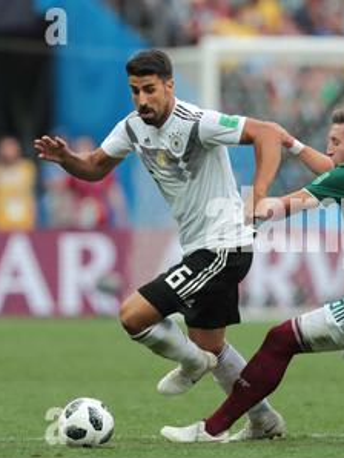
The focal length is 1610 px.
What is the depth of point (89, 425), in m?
8.766
